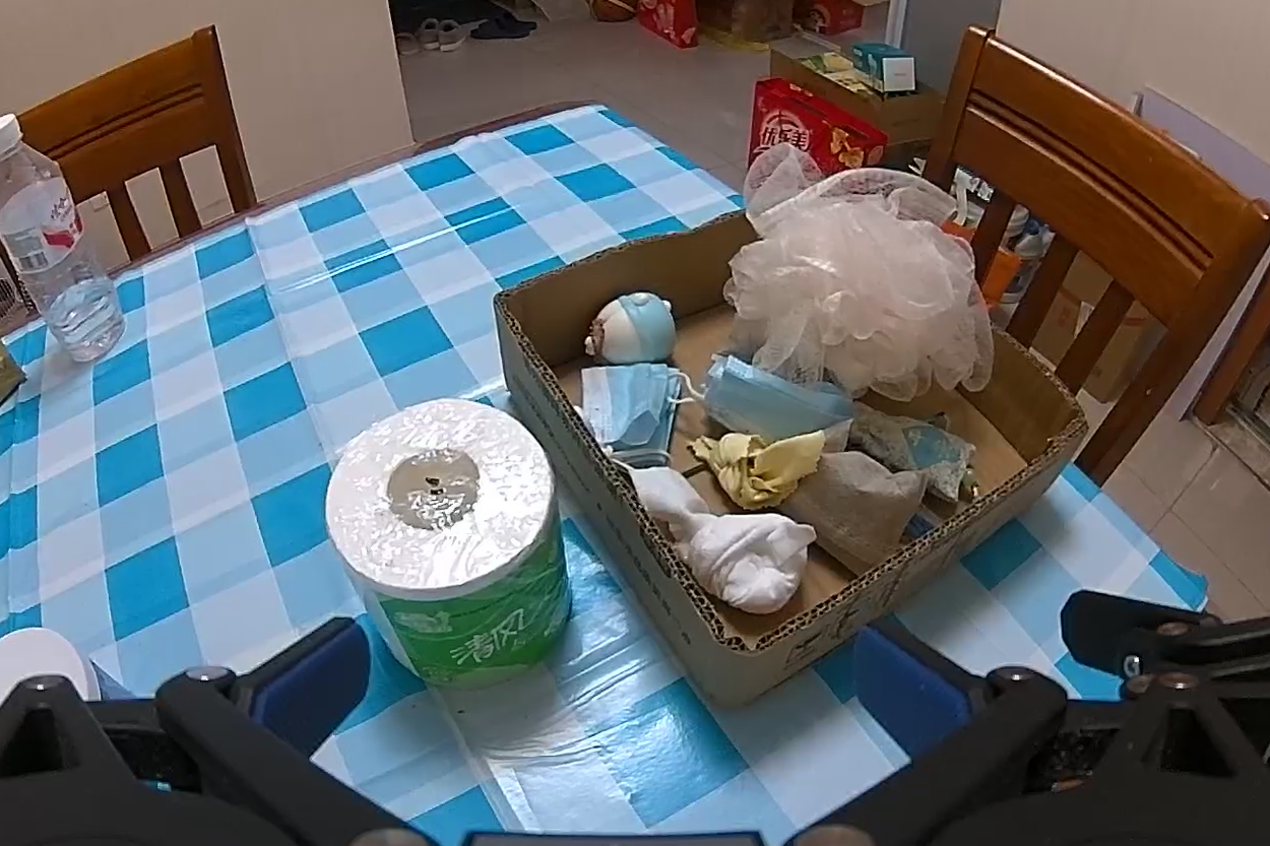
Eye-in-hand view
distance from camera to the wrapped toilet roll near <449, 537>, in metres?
0.288 metres

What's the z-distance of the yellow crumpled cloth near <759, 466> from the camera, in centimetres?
37.6 centimetres

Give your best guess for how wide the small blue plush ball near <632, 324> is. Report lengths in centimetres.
5.1 centimetres

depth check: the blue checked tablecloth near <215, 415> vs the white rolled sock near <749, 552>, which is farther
the blue checked tablecloth

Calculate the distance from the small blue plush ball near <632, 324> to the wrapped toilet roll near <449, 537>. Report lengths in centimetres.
19.5 centimetres

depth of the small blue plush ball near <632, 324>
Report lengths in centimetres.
43.5 centimetres

